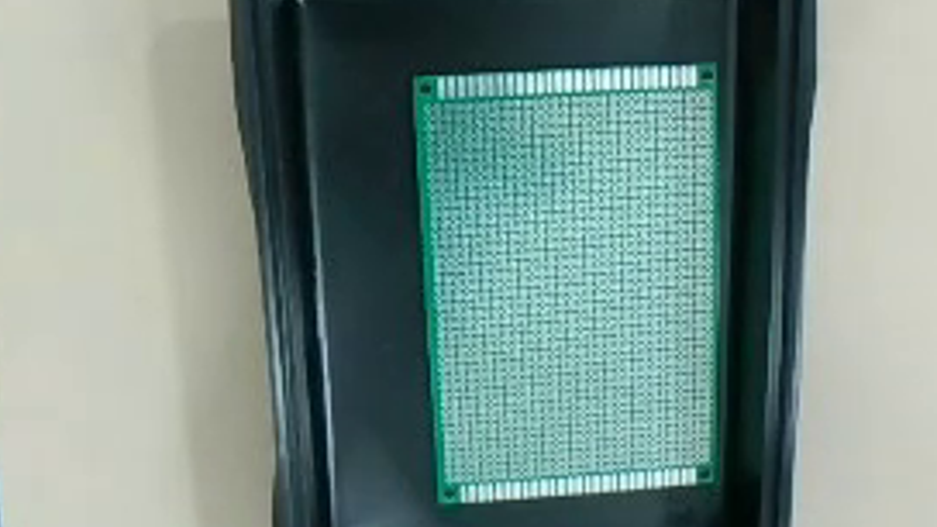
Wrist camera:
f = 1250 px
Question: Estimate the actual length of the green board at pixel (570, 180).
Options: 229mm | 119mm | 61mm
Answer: 119mm

